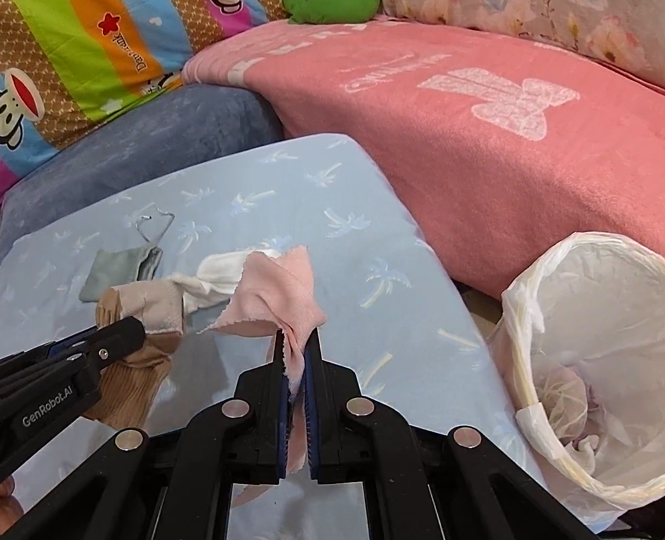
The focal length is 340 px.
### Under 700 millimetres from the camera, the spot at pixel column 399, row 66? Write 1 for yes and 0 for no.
1

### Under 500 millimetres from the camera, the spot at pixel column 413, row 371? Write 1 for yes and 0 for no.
1

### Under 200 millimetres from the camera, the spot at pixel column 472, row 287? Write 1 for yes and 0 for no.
0

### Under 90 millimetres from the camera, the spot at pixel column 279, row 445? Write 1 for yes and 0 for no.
1

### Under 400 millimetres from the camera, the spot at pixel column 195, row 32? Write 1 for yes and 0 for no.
0

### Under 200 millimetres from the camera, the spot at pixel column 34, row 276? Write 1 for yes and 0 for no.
0

